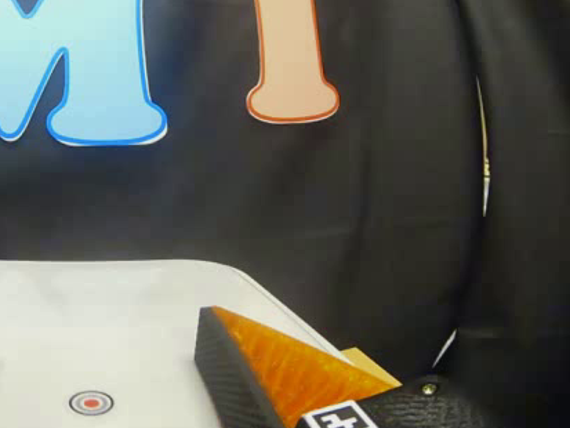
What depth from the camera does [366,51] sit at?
65.6 centimetres

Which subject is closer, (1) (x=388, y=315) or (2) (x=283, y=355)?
(2) (x=283, y=355)

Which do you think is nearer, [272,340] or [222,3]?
[272,340]

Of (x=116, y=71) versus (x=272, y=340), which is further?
(x=116, y=71)

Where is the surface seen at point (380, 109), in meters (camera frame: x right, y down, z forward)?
(0.159, -0.172, 0.675)

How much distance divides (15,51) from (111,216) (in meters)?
0.248

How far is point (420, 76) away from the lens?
695mm

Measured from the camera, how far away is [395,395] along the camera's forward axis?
101mm

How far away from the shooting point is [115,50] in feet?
1.475

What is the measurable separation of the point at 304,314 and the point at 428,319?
0.292 m

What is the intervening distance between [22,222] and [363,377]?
44.9 cm

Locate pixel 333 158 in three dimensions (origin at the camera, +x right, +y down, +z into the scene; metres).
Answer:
(0.073, -0.088, 0.647)

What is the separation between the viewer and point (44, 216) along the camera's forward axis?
448 millimetres

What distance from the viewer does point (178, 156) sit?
1.704ft

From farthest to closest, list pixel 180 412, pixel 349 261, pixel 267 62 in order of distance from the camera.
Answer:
pixel 349 261, pixel 267 62, pixel 180 412

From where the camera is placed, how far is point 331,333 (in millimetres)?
705

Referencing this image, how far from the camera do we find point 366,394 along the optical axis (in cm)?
11.3

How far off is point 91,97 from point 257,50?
0.240m

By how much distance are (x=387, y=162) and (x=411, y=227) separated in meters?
0.133

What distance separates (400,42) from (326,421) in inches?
27.88

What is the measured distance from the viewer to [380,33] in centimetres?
66.0

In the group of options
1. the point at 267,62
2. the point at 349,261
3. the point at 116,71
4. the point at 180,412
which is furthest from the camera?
the point at 349,261

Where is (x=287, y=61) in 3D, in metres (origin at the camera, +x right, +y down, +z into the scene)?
(0.014, -0.233, 0.583)
